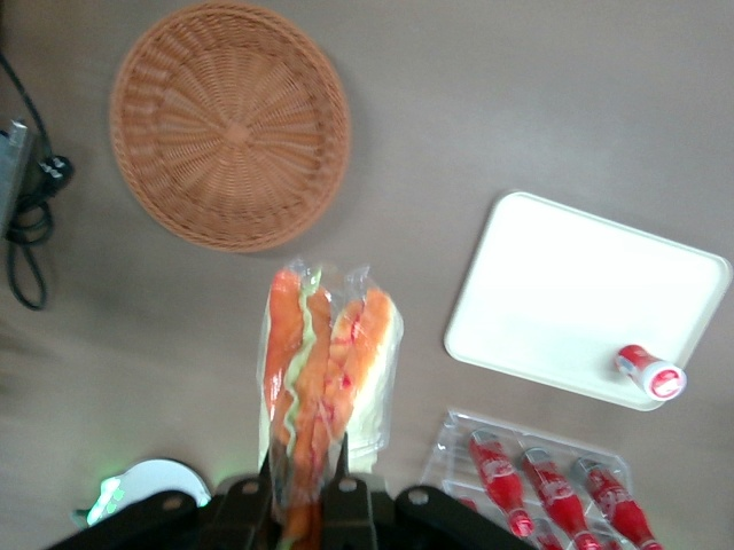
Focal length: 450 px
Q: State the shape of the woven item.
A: Round, like a disc
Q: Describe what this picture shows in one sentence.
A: A dark gripper holds bread-like food in clear plastic above a grey surface with a woven basket, a pale tray, small red bottles in a clear holder and a black cable.
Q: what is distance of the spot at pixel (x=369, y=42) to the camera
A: The camera is 22.5 inches from the spot at pixel (x=369, y=42).
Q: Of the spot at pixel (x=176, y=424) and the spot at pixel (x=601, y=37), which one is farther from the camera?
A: The spot at pixel (x=176, y=424), it's more distant.
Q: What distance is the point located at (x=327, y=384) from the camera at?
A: The camera is 5.7 inches from the point located at (x=327, y=384).
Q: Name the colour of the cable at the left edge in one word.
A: Black
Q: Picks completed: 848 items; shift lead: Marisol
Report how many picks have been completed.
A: 848 items have been completed.
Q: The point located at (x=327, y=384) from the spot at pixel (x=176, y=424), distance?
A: My estimate is 26.1 inches.
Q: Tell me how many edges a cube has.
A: A cube has 12 edges.
